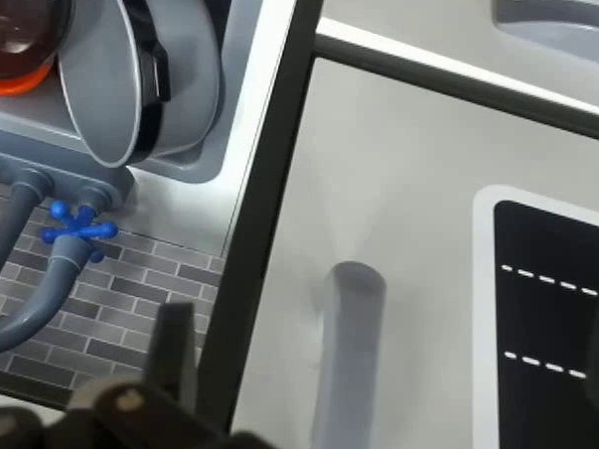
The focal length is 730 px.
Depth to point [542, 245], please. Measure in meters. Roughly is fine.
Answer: Approximately 0.29 m
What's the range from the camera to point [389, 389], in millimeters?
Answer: Approximately 231 mm
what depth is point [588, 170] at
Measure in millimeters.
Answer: Approximately 321 mm
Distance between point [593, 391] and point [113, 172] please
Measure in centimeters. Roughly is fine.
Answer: Approximately 41 cm
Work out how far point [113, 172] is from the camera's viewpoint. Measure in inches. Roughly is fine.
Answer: Approximately 20 in
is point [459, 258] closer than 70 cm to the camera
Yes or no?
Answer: Yes
